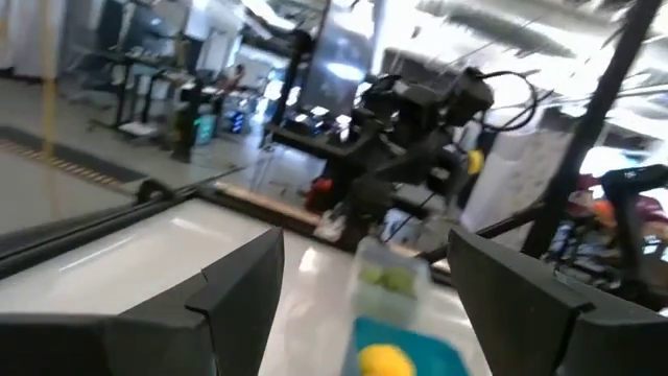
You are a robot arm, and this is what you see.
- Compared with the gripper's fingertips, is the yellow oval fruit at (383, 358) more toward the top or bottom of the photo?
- bottom
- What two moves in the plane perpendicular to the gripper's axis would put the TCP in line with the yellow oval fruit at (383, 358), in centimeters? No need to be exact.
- right by 4 cm, down by 23 cm
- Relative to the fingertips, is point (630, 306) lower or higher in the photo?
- lower
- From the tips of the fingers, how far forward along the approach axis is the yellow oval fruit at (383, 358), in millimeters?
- about 179 mm
